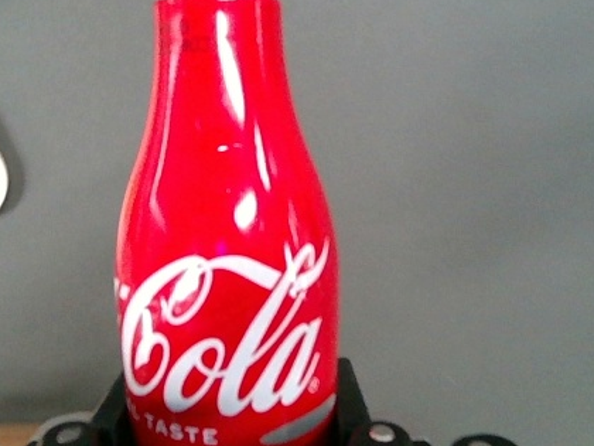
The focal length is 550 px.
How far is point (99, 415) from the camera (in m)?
0.118
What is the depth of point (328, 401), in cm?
11.8
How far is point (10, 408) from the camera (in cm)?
43.4
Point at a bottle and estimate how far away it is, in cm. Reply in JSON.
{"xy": [226, 261], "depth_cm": 9.9}
